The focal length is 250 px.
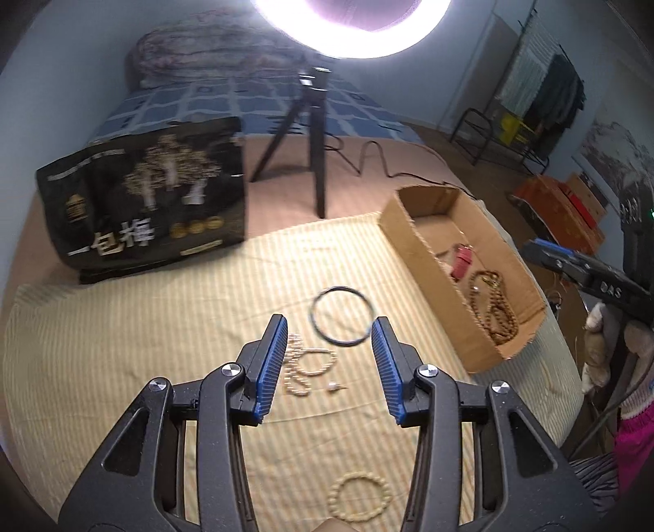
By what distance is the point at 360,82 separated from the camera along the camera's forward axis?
1369 millimetres

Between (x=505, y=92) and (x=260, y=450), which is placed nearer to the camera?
(x=260, y=450)

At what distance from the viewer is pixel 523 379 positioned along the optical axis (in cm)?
25.2

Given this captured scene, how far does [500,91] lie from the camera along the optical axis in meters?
1.183

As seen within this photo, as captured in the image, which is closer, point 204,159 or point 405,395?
point 405,395

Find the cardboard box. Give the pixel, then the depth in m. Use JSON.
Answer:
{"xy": [409, 228], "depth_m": 0.286}

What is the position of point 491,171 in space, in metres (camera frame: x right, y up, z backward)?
(1.311, 0.699, -1.618)

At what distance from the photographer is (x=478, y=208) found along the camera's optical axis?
0.356 meters

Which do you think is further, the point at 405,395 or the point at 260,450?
the point at 260,450

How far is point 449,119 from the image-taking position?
5.818 feet

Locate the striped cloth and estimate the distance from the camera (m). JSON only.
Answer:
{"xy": [164, 326], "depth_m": 0.203}

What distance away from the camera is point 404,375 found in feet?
0.249

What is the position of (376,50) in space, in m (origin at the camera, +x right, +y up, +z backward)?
(0.058, 0.249, -0.222)

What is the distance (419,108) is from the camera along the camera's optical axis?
1.645m

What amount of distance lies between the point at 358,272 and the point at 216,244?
0.168 metres

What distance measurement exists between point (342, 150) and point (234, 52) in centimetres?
69.8

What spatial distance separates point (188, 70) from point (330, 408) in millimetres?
1082

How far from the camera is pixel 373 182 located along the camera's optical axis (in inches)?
17.11

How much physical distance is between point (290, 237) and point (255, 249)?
46 mm
